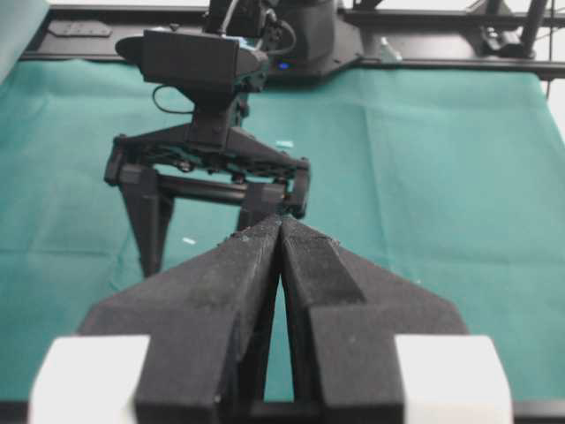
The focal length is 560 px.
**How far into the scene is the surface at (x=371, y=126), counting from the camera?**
roughly 65.4 cm

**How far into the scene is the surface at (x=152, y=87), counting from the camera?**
roughly 70.1 cm

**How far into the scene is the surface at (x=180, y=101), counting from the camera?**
roughly 67.5 cm

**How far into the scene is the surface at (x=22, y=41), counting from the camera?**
roughly 73.8 cm

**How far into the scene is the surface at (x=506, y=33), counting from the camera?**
roughly 82.1 cm

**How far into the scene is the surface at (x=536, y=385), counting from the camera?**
roughly 39.7 cm

